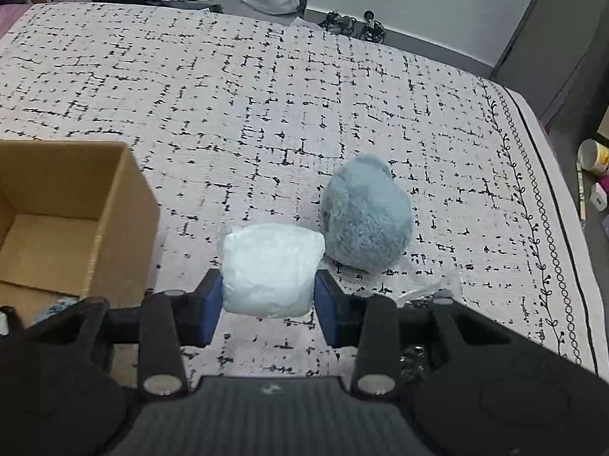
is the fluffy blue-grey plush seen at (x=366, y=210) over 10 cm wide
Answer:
no
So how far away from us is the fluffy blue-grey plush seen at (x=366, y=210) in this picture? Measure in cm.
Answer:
about 25.9 cm
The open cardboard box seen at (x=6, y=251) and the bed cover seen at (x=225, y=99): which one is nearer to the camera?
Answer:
the open cardboard box
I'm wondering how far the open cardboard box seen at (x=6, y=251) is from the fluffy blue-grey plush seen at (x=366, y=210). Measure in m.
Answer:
about 0.299 m
